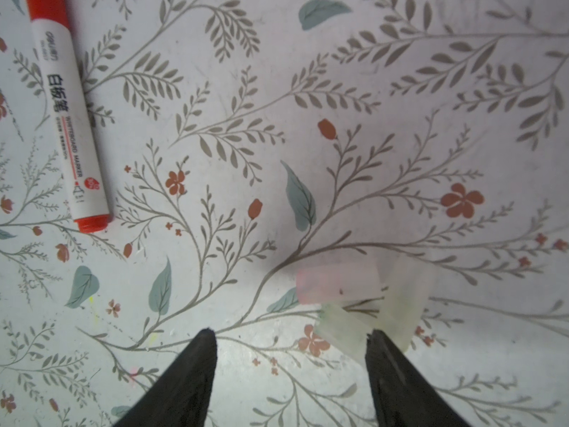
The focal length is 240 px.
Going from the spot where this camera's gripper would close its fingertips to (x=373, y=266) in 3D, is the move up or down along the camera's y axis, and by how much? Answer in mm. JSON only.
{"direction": "up", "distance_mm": 26}

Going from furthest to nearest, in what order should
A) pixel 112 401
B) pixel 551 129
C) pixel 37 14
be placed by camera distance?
pixel 112 401, pixel 37 14, pixel 551 129

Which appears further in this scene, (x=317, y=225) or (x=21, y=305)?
(x=21, y=305)

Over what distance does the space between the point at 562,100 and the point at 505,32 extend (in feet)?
0.106

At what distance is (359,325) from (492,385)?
5.9cm

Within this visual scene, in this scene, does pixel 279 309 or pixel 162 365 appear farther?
pixel 162 365

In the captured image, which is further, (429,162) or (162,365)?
(162,365)

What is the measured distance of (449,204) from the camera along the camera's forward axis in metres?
0.099

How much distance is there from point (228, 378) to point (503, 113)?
0.579 feet

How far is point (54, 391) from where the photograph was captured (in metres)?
0.175

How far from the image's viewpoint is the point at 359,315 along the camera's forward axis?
113mm

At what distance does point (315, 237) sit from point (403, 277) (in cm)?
4.2

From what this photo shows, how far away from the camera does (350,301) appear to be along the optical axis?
11.3 centimetres

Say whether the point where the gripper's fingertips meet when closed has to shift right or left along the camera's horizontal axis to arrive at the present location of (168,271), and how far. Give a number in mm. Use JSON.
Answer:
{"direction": "left", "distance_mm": 68}

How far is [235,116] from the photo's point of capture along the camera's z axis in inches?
4.71

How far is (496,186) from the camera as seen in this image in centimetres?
9.3

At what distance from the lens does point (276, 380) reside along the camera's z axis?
5.05 inches

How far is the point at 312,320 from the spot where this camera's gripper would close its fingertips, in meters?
0.027

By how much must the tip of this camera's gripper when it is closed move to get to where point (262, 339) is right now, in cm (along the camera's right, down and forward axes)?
(-1.4, 1.4, 3.3)

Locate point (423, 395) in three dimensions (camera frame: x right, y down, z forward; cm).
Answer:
(3.6, 4.4, 6.2)

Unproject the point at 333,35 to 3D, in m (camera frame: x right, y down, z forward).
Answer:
(0.022, -0.075, 0.104)

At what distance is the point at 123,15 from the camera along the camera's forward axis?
131mm

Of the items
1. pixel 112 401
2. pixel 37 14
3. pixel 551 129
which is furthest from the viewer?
pixel 112 401

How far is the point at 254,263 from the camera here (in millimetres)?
125

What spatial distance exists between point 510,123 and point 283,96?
0.309 ft

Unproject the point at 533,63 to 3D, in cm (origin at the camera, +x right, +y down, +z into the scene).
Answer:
(9.5, -5.4, 8.6)

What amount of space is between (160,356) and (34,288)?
0.344ft
